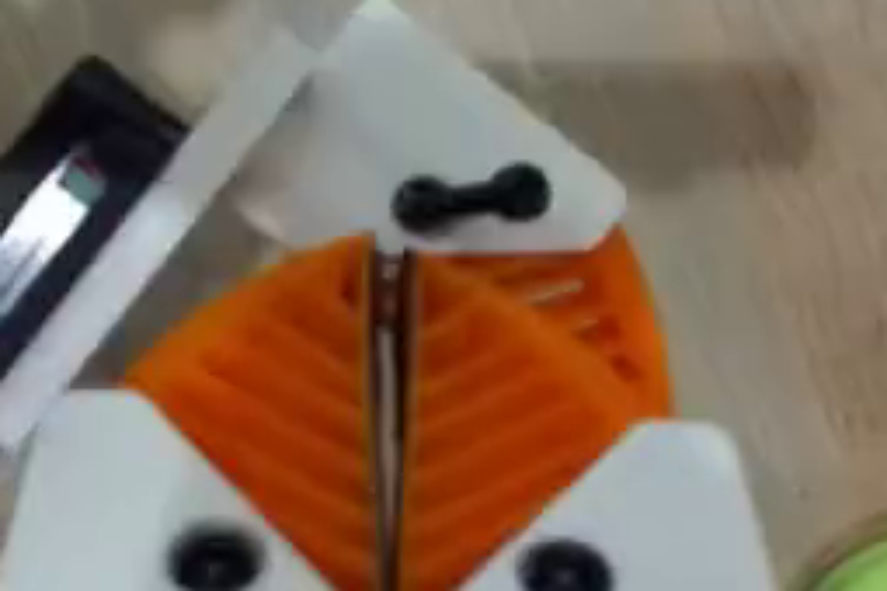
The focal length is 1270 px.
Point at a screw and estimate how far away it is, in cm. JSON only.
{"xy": [471, 199], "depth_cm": 18.4}
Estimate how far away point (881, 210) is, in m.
0.366
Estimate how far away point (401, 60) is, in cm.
18.6
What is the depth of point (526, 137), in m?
0.188
